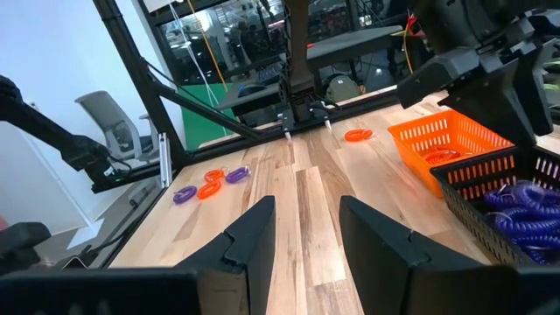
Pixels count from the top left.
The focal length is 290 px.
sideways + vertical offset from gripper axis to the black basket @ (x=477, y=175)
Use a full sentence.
The in-plane displacement from the gripper axis to the black basket @ (x=477, y=175) amounts to 20.5 cm to the right and 7.3 cm down.
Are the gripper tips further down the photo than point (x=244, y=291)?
No.
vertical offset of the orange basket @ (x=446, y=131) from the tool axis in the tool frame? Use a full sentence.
The up/down move of the end effector in its own frame that lines it up with the orange basket @ (x=446, y=131) is 6.2 cm down.
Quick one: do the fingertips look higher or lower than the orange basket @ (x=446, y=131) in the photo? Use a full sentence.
The fingertips are lower in the photo.
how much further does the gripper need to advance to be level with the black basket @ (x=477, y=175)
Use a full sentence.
The forward offset of the black basket @ (x=477, y=175) from the gripper's fingertips along the gripper's pointing direction is 19.4 cm.
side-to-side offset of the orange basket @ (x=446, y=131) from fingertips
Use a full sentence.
With respect to the gripper tips, the lateral displacement of the orange basket @ (x=446, y=131) is 24.7 cm to the right.
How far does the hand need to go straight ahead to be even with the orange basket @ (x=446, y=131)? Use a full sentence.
Only counting the approach direction, the orange basket @ (x=446, y=131) is forward of the fingertip plane by 34.1 cm.
